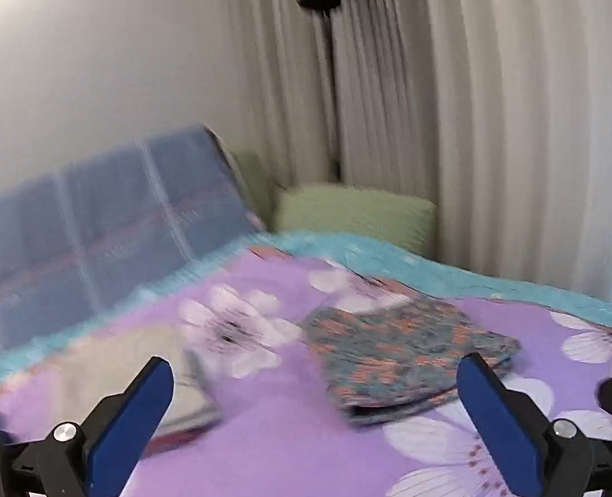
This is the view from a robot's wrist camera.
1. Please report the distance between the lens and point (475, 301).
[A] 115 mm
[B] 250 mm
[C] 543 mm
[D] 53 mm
[C]
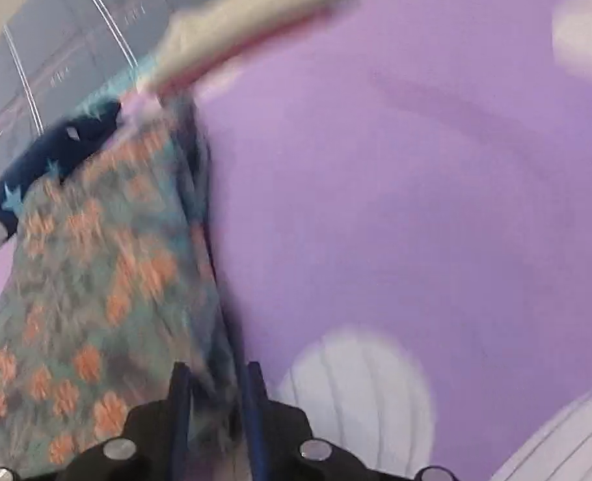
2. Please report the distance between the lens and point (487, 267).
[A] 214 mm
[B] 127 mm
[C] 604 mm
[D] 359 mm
[B]
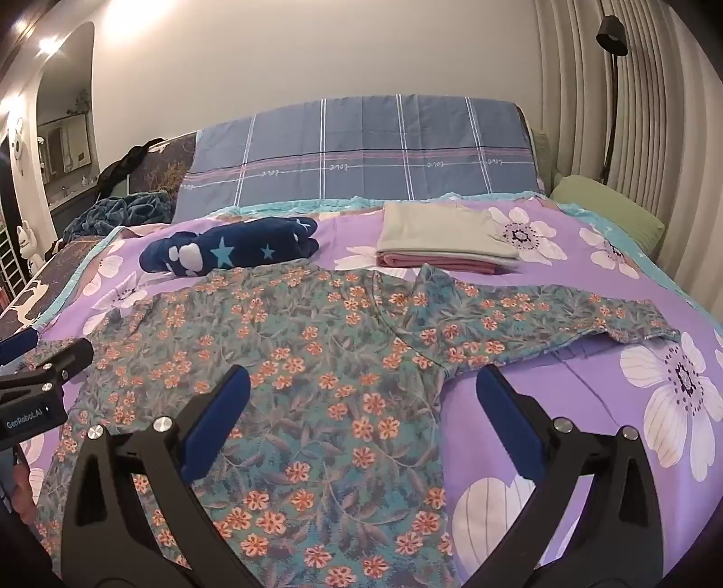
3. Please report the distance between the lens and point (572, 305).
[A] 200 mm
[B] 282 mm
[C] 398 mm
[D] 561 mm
[B]
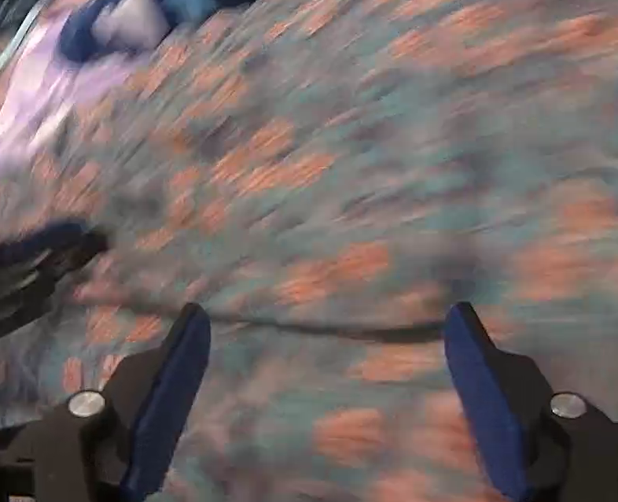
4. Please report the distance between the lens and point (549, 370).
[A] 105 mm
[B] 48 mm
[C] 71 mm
[A]
